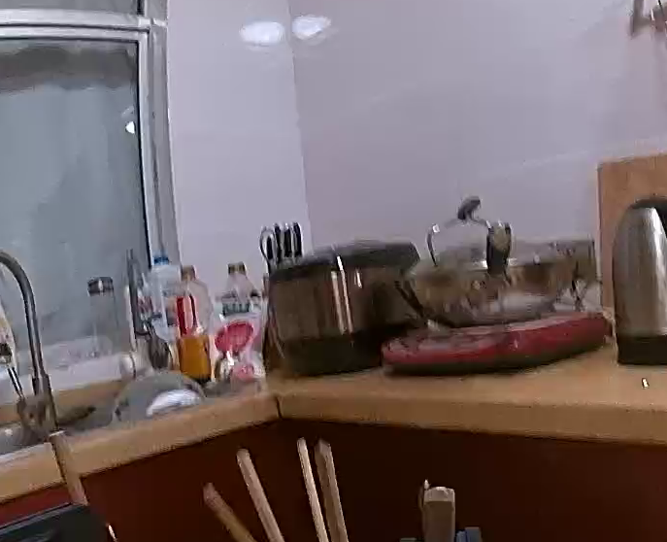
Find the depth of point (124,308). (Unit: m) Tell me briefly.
About 1.48 metres from the camera.

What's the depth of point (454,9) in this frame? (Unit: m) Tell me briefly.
Roughly 1.39 metres.

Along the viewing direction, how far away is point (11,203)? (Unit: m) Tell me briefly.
Looks like 1.48 metres.

